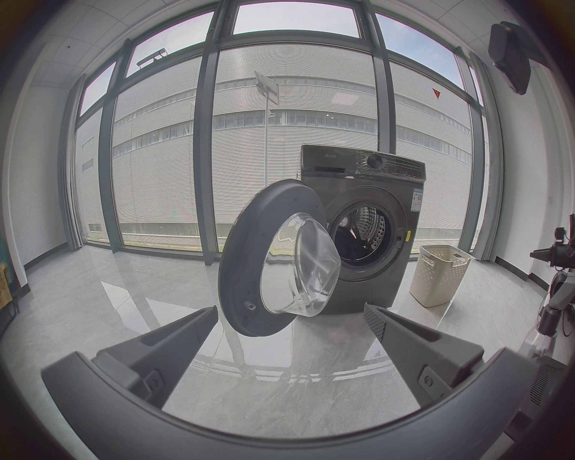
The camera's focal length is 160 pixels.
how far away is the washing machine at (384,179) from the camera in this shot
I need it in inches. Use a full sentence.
The distance from the camera to the washing machine at (384,179) is 21.9 inches.
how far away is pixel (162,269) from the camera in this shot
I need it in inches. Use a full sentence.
The distance from the camera to pixel (162,269) is 44.3 inches.
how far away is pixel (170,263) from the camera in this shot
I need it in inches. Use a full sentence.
The distance from the camera to pixel (170,263) is 49.1 inches.
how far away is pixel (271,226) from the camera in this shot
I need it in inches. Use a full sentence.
The distance from the camera to pixel (271,226) is 12.4 inches.
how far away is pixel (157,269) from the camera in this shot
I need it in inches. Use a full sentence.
The distance from the camera to pixel (157,269) is 44.3 inches.
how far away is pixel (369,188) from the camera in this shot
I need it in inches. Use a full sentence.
The distance from the camera to pixel (369,188) is 22.7 inches.
